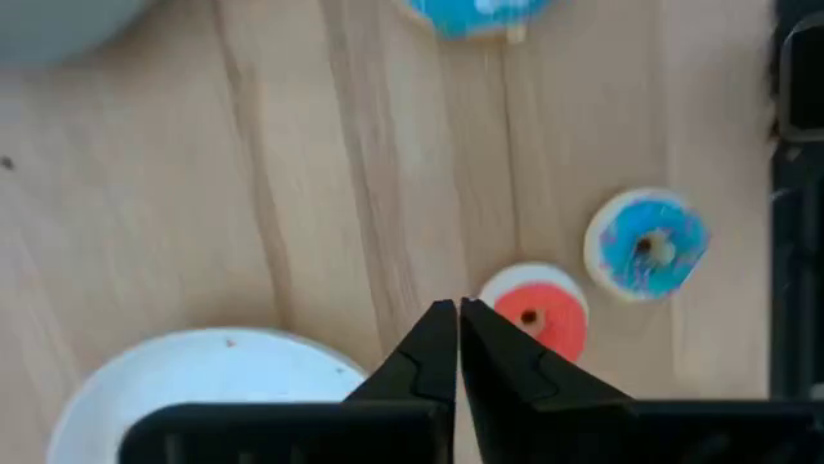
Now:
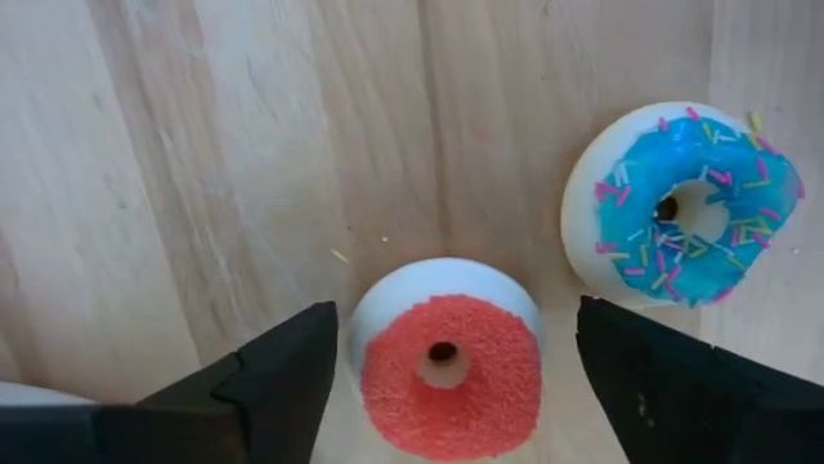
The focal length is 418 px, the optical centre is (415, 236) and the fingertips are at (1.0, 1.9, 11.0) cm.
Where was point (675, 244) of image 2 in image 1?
[645, 265]
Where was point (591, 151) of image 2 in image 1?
[599, 215]
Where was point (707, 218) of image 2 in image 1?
[665, 250]
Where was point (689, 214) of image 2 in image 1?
[656, 247]
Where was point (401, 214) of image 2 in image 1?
[493, 240]
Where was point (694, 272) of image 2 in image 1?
[657, 279]
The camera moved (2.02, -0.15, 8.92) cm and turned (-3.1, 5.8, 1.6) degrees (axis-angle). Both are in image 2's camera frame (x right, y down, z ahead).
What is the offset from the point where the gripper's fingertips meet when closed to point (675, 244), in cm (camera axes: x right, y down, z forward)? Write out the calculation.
In image 1: (645, 265)
Lens distortion: small
Without the rotation = (645, 265) rotated by (3.1, -5.8, -1.6) degrees = (593, 236)
Parallax in x = 593 - 675 = -82 px
Pixels from centre = 593 - 415 = 178 px
Depth = (focal length * move right - pixels from centre * move ahead) / parallax = (418 * 2.02 - 178 * 8.92) / (-82) = (844.36 - 1587.76) / (-82) = -743.4 / (-82) = 9.1 cm
Right of the camera = (x - centre x) * depth / focal length = (675 - 415) * 9.1 / 418 = 5.7 cm
Down from the camera = (y - centre y) * depth / focal length = (244 - 236) * 9.1 / 418 = 0.2 cm
From the fingertips = (right, down, depth) - fingertips = (5.7, 0.2, 9.1) - (1.0, 1.9, 11.0) = (4.7, -1.7, -1.9) cm
Between the fingers? no
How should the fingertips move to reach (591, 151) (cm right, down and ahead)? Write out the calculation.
In image 1: (599, 215)
Lens distortion: small
Without the rotation = (599, 215) rotated by (3.1, -5.8, -1.6) degrees = (550, 189)
Parallax in x = 550 - 591 = -41 px
Pixels from centre = 550 - 415 = 135 px
Depth = (focal length * move right - pixels from centre * move ahead) / parallax = (418 * 2.02 - 135 * 8.92) / (-41) = (844.36 - 1204.2) / (-41) = -359.84 / (-41) = 8.8 cm
Right of the camera = (x - centre x) * depth / focal length = (591 - 415) * 8.8 / 418 = 3.7 cm
Down from the camera = (y - centre y) * depth / focal length = (151 - 236) * 8.8 / 418 = -1.8 cm
From the fingertips = (right, down, depth) - fingertips = (3.7, -1.8, 8.8) - (1.0, 1.9, 11.0) = (2.7, -3.7, -2.2) cm
Between the fingers? no
